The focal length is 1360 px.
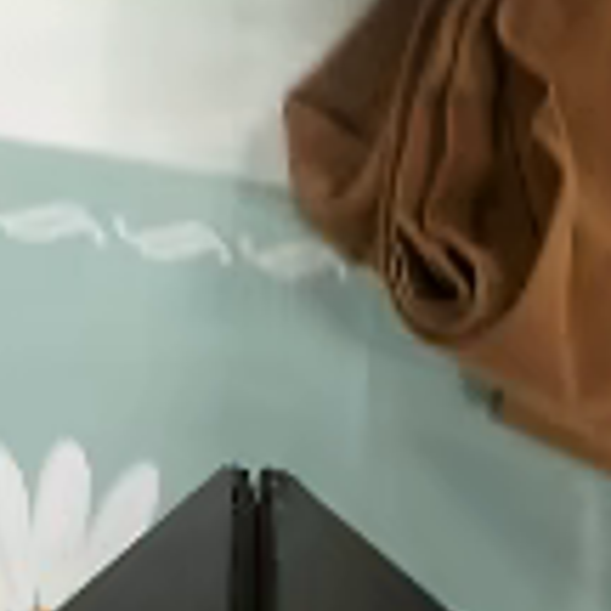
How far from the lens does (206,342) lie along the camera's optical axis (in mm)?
360

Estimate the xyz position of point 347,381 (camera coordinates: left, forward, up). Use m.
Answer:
(-0.012, 0.378, -0.021)

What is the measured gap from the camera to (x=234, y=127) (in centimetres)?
36.3

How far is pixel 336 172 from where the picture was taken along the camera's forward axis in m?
0.35

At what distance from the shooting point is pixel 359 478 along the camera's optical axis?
379 mm

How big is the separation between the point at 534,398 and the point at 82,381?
0.11m

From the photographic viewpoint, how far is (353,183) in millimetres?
351

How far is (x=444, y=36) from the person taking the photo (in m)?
0.34

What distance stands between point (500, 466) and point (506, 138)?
101 millimetres

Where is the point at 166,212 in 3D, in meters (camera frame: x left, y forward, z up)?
(0.036, 0.356, 0.024)

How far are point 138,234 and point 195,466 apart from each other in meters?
0.06

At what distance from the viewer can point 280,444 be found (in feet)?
1.21

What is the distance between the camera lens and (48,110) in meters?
0.34

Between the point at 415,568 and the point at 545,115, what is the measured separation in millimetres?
133

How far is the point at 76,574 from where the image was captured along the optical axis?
1.131ft

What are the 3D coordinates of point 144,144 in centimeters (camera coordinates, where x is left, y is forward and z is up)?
(4.2, 35.3, 4.2)

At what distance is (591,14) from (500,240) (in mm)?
64

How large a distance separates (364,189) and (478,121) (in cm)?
3.4
